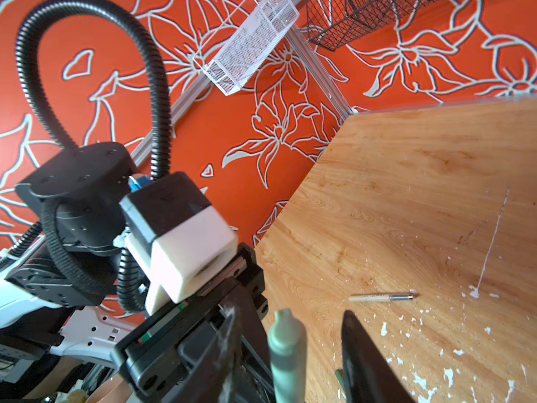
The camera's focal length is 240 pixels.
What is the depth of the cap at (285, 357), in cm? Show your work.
Physical size ≈ 1.2 cm
Edge pixels: (270, 357), (307, 357)
Apparent size = 307 - 270 = 37 px
Depth = focal length · physical size / apparent size = 240 · 1.2 / 37 = 7.8 cm
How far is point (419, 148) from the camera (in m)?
0.558
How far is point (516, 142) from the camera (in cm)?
41.7
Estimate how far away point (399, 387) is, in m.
0.060
